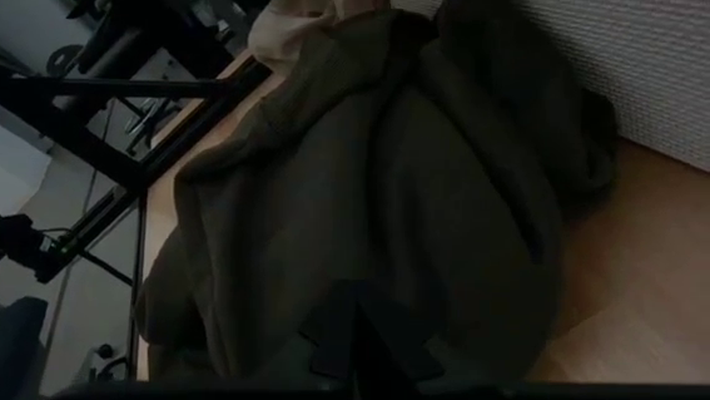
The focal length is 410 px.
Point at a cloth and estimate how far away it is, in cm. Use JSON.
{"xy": [377, 181], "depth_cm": 21.9}
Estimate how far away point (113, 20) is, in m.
0.91
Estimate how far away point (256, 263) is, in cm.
25.4
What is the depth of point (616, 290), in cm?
20.8
